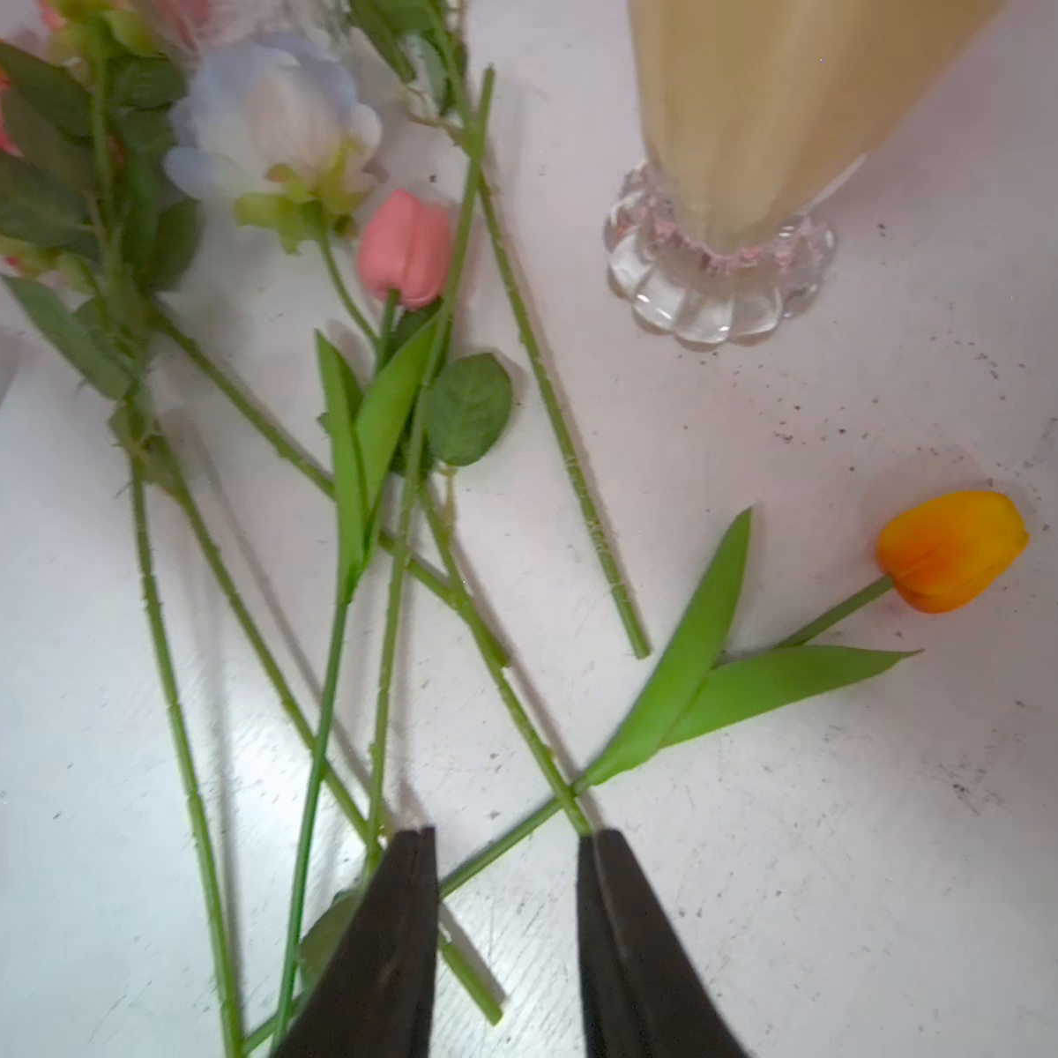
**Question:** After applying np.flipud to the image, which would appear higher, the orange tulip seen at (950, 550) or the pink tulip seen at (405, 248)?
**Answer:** The orange tulip

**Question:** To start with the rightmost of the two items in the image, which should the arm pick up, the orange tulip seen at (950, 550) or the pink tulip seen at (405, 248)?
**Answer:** The orange tulip

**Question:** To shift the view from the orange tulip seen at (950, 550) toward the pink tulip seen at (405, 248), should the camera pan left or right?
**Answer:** Left

